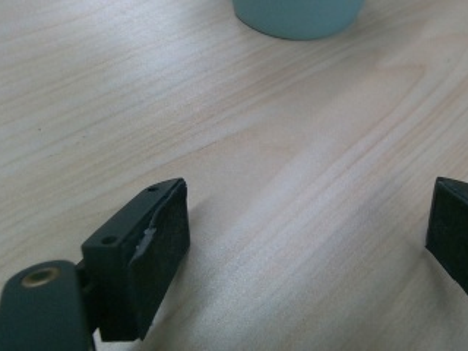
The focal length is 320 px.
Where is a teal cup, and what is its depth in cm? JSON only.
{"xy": [296, 19], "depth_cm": 14.2}
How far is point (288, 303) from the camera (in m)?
0.10
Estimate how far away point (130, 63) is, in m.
0.14
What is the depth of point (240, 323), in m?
0.09
